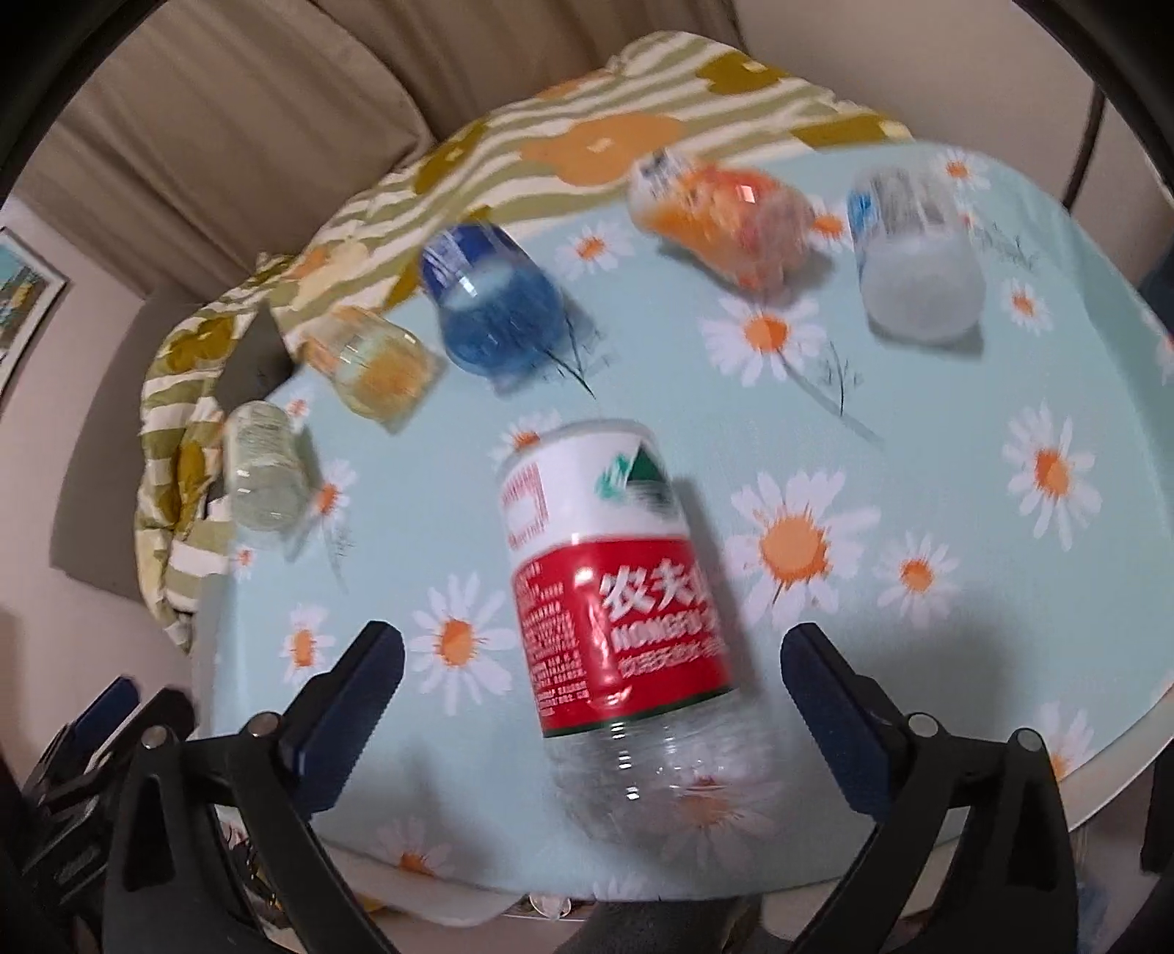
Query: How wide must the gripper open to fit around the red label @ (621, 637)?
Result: 5.8 centimetres
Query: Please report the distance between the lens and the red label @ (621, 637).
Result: 11.8 centimetres
